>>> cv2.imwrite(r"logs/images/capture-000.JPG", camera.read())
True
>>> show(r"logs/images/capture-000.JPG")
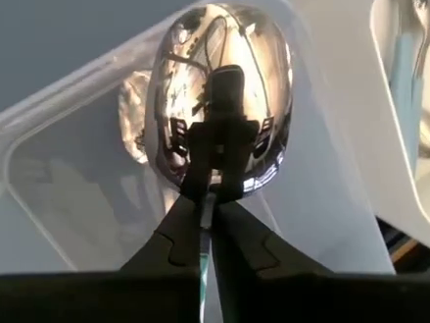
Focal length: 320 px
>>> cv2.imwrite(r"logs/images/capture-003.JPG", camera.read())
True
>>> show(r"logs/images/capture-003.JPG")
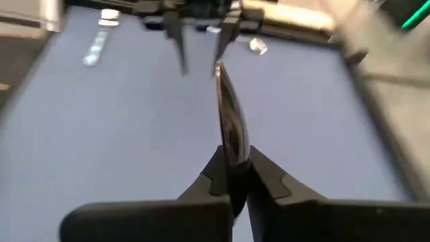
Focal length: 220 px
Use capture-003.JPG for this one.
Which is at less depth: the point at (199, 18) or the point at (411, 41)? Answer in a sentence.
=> For the point at (199, 18) versus the point at (411, 41), closer to the camera is the point at (199, 18).
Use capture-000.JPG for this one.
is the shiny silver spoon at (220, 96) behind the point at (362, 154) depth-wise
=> no
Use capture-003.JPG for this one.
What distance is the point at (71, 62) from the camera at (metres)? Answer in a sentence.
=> The point at (71, 62) sits 0.422 m from the camera.
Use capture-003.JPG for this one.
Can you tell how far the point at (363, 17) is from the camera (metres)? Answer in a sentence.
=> Seen from the camera, the point at (363, 17) lies at a depth of 2.621 m.
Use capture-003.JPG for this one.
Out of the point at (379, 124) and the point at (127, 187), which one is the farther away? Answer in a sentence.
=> Between the point at (379, 124) and the point at (127, 187), the greater distance from the camera belongs to the point at (379, 124).
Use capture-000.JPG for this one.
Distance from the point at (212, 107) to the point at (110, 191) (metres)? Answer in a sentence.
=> As the crow flies, the point at (110, 191) to the point at (212, 107) is 0.114 m.
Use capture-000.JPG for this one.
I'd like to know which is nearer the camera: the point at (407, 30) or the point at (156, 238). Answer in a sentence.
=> Checking the point at (407, 30) against the point at (156, 238), the one with less depth is the point at (156, 238).
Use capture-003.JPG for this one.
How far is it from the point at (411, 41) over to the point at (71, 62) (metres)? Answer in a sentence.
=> Between the point at (411, 41) and the point at (71, 62), the distance is 3.429 m.
